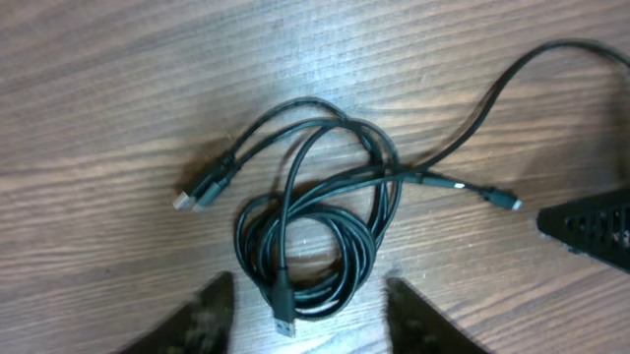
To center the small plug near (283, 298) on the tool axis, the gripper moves 2cm to the left and 9cm down.
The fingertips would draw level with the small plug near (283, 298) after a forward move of 8cm.
